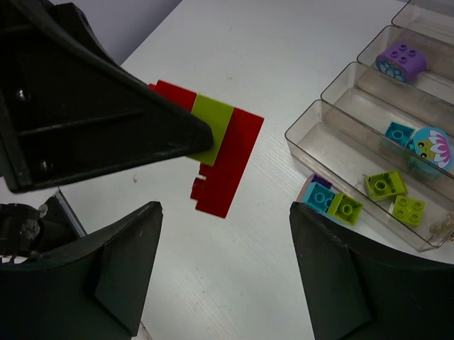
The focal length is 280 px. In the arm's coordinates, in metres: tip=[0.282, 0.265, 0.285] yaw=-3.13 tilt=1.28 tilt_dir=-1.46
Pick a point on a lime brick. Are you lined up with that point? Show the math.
Lime brick: at (215, 112)
Where the gripper would land if lowered straight down: (291, 258)
Gap right in the image ≈ 0.005 m (measured parallel to the ground, though from here the point appears left of the landing spot)
Gap up in the image ≈ 0.041 m
Image right, in the arm's axes = (cos(yaw), sin(yaw)) = (cos(-3.13), sin(-3.13)) = (-1.000, -0.012)
Image up, in the arm's axes = (-sin(yaw), cos(yaw)) = (0.012, -1.000)
Move = gap right × image right + gap up × image up = 0.005 × (-1.000, -0.012) + 0.041 × (0.012, -1.000) = (-0.005, -0.041) m
New position = tip + move = (0.282, 0.265) + (-0.005, -0.041) = (0.277, 0.224) m
Distance to move = √((-0.005)² + (-0.041)²) = 0.041 m
Lined up (within 0.02 m)? 0.041 ≥ 0.02, so no
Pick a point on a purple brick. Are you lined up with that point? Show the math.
Purple brick: at (401, 61)
Where the gripper would land if lowered straight down: (291, 258)
Gap right in the image ≈ 0.190 m
Gap up in the image ≈ 0.264 m
Image right, in the arm's axes = (cos(yaw), sin(yaw)) = (cos(-3.13), sin(-3.13)) = (-1.000, -0.012)
Image up, in the arm's axes = (-sin(yaw), cos(yaw)) = (0.012, -1.000)
Move = gap right × image right + gap up × image up = 0.190 × (-1.000, -0.012) + 0.264 × (0.012, -1.000) = (-0.187, -0.266) m
New position = tip + move = (0.282, 0.265) + (-0.187, -0.266) = (0.095, -0.001) m
Distance to move = √((-0.187)² + (-0.266)²) = 0.325 m
Lined up (within 0.02 m)? 0.325 ≥ 0.02, so no
